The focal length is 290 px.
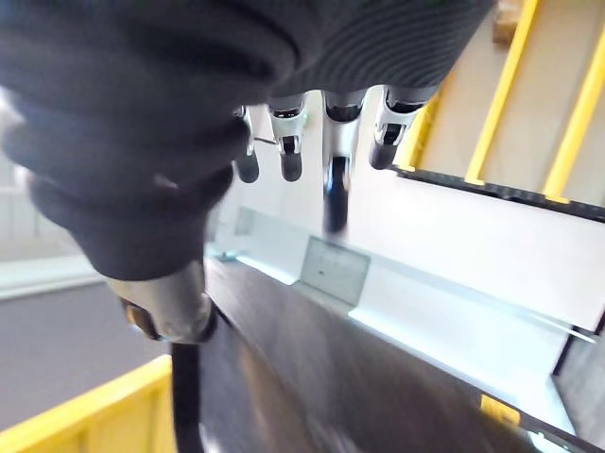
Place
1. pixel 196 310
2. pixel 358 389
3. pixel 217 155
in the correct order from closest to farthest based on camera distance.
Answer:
pixel 217 155, pixel 196 310, pixel 358 389

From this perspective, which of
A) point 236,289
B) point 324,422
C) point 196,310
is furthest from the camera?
point 236,289

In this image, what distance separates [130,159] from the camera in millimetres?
48

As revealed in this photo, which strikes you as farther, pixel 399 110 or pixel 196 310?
pixel 399 110

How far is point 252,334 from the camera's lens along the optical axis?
13.5 cm

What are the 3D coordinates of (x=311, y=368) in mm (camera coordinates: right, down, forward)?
(6, 49, 105)

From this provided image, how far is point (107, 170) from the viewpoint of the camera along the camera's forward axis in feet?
0.16

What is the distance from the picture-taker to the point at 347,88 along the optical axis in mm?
76

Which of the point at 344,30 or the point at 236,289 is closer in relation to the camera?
the point at 344,30

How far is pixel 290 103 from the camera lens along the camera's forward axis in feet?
0.42

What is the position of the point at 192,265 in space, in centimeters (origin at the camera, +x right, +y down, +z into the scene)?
(-2.7, 0.7, 7.5)

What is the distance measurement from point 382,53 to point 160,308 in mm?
81

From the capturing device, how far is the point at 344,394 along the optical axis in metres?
0.10

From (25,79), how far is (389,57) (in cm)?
6.9

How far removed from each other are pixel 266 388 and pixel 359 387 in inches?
1.38

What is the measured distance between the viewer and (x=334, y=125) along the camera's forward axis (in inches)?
5.30

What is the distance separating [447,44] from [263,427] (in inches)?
4.72

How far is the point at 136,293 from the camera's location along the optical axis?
0.231 feet

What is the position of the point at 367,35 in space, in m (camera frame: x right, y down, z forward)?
(0.015, -0.043, 0.060)

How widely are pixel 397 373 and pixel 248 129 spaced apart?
11.0cm

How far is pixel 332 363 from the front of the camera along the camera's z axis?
110 millimetres
